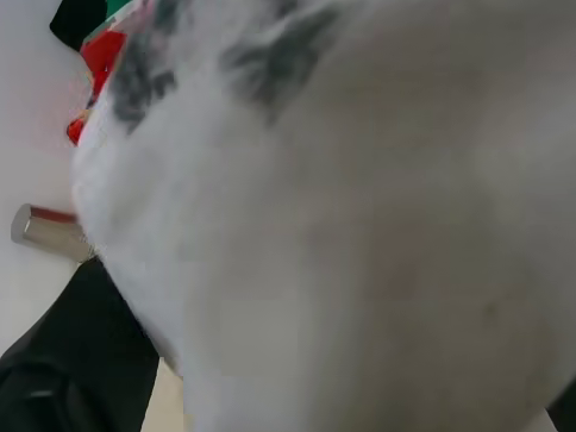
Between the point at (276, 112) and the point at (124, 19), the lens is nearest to the point at (276, 112).
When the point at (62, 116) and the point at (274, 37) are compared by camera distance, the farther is the point at (62, 116).
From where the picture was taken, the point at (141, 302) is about 65 millimetres away.
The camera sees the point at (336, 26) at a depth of 65 millimetres.
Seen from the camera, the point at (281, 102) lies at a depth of 67 millimetres.
